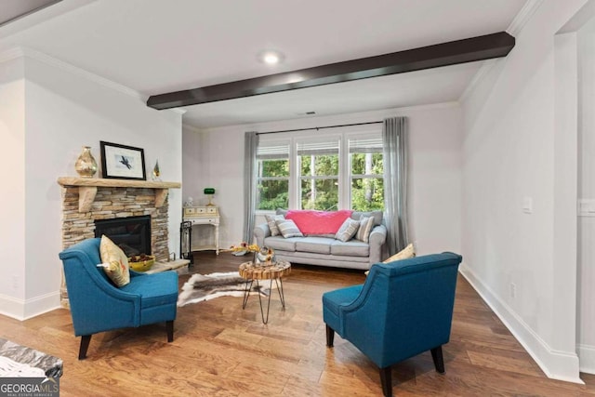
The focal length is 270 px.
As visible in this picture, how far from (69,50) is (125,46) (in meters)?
0.62

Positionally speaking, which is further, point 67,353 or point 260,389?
point 67,353

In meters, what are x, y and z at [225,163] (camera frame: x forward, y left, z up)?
(6.02, 1.58, 0.78)

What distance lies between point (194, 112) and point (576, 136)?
4.96 m

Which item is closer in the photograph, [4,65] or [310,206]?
[4,65]

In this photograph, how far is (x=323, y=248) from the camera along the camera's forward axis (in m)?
4.25

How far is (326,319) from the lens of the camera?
6.97 feet

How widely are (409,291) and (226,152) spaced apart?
17.0 ft

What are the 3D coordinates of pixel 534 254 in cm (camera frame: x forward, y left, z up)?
(208, -180, -42)

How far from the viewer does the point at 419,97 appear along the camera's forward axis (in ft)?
13.7

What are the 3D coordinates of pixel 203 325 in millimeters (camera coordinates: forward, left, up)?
(2535, 874, -1180)

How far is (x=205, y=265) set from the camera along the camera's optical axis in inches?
180

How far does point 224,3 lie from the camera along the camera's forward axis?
6.80 ft

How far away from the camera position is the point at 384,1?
2.06 meters

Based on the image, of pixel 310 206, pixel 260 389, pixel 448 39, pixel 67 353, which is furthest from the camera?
pixel 310 206

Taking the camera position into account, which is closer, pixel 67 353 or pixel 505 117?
pixel 67 353

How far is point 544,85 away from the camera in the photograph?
195cm

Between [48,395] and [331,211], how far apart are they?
4.58 meters

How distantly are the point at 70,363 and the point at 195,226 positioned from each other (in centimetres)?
388

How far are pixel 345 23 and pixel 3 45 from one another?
10.8 ft

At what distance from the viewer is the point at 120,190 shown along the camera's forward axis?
3607 millimetres

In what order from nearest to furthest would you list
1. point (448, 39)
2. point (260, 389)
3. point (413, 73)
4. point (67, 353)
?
point (260, 389)
point (67, 353)
point (448, 39)
point (413, 73)

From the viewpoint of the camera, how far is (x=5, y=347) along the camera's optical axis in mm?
830
